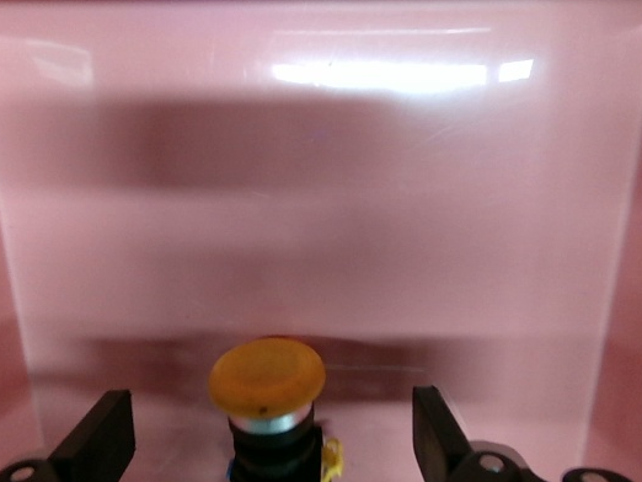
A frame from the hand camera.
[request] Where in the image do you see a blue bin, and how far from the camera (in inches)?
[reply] I can't answer that: there isn't a blue bin in the photo.
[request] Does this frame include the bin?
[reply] yes
